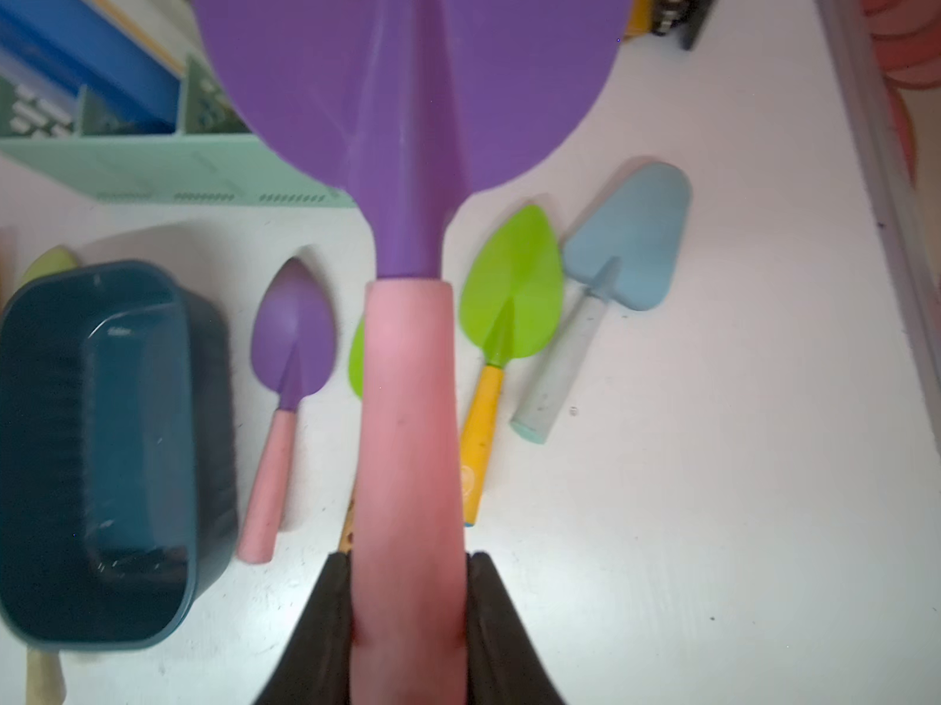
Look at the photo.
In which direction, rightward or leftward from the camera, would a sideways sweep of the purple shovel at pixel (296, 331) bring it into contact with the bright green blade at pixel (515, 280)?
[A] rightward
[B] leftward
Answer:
[A] rightward
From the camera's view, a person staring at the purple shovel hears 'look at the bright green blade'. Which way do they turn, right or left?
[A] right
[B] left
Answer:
[A] right
